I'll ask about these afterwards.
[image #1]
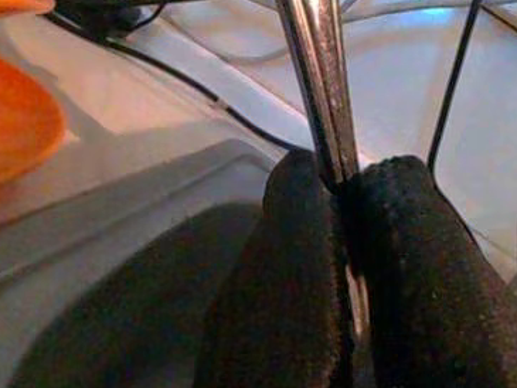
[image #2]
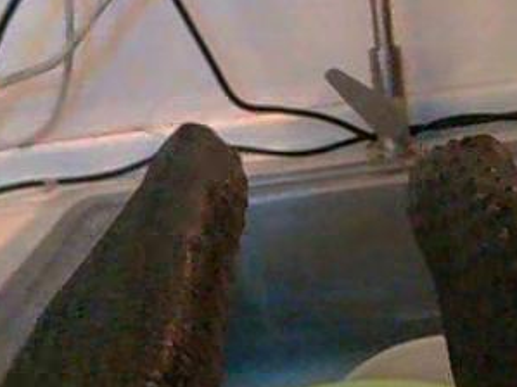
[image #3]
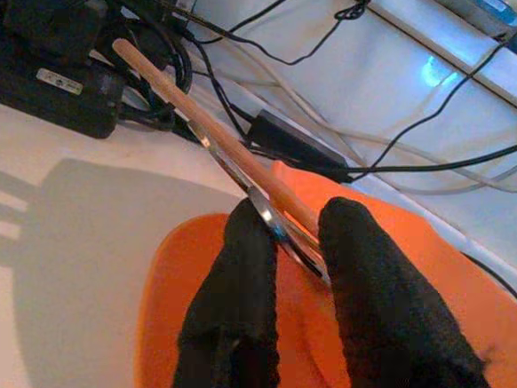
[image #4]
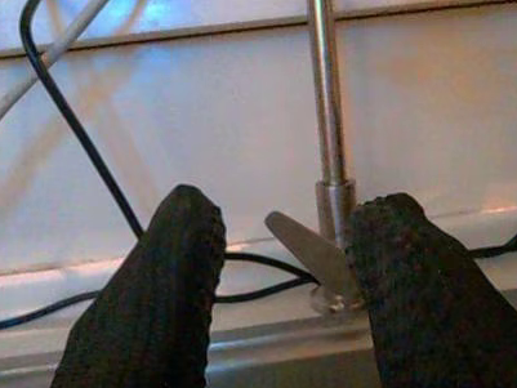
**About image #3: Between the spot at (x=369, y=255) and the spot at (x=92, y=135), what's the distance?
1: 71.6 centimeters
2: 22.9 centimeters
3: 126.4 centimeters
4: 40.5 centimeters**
2

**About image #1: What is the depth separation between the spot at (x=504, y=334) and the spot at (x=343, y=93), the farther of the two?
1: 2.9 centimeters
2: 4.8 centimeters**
1

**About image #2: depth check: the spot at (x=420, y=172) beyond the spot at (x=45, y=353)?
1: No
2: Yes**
2

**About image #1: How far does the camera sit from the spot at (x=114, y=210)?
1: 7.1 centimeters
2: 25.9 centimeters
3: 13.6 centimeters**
2

